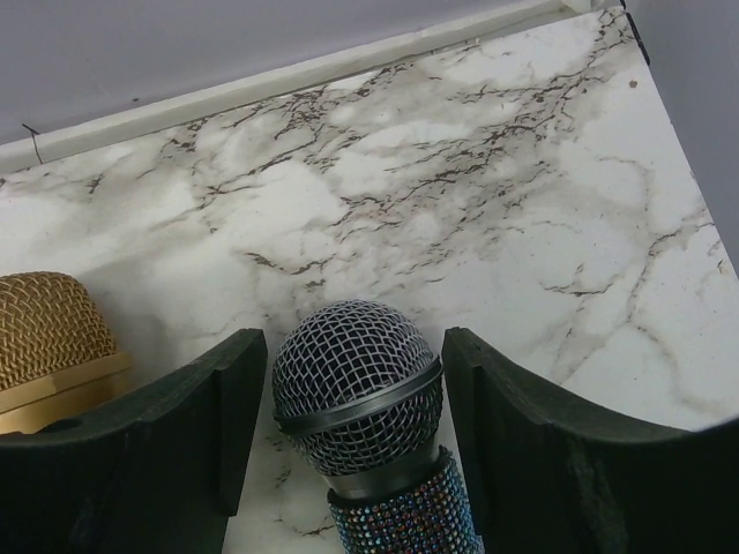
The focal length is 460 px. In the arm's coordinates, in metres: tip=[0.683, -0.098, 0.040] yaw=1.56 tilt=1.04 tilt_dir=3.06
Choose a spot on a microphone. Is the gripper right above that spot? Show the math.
Microphone: at (358, 392)
Where the gripper would land: (354, 339)
Gap right in the image ≈ -0.002 m
Gap up in the image ≈ -0.015 m
Image right, in the arm's axes = (cos(yaw), sin(yaw)) = (cos(1.56), sin(1.56)) = (0.011, 1.000)
Image up, in the arm's axes = (-sin(yaw), cos(yaw)) = (-1.000, 0.011)
Move = gap right * image right + gap up * image up = -0.002 * (0.011, 1.000) + (-0.015) * (-1.000, 0.011) = (0.015, -0.002) m
New position = tip + move = (0.683, -0.098) + (0.015, -0.002) = (0.698, -0.100) m
Length of the move = sqrt(0.015^2 + (-0.002)^2) = 0.015 m
Lined up (within 0.02 m)? 0.015 < 0.02, so yes
